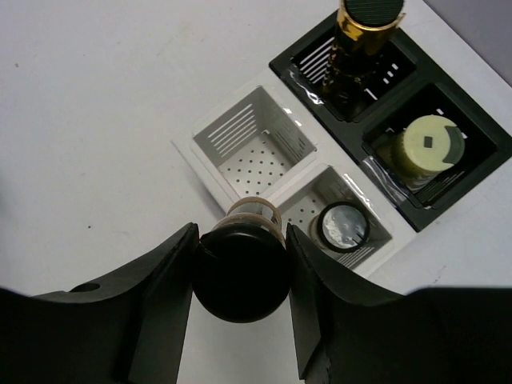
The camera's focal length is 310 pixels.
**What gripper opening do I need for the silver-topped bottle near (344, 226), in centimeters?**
4.0 cm

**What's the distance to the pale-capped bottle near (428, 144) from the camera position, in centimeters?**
24.6 cm

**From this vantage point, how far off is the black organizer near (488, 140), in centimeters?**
24.5 cm

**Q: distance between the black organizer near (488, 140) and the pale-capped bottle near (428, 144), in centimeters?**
4.8 cm

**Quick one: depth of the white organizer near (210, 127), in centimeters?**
27.2 cm

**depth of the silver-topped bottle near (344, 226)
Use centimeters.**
24.9 cm

